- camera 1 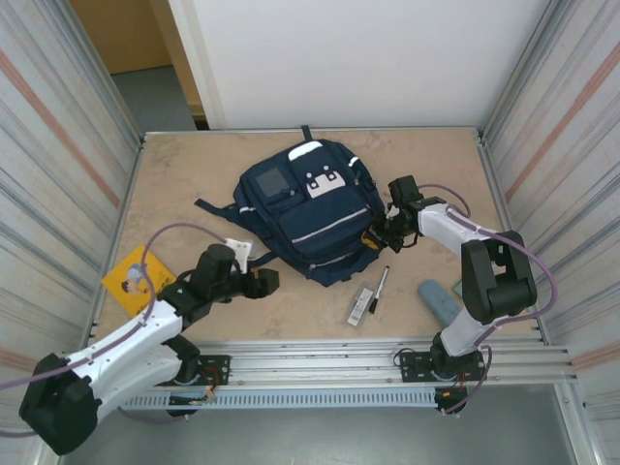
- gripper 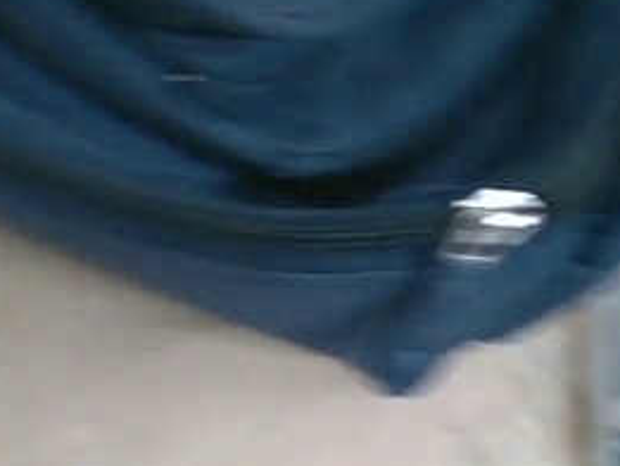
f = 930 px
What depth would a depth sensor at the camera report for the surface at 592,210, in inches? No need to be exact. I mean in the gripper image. 9
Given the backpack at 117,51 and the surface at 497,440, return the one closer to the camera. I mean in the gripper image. backpack at 117,51
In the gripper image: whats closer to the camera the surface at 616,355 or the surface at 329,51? surface at 329,51
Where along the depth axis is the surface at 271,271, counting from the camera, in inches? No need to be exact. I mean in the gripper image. 7
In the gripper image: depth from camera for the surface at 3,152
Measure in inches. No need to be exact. 6
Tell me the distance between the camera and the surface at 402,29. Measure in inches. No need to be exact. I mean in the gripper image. 9
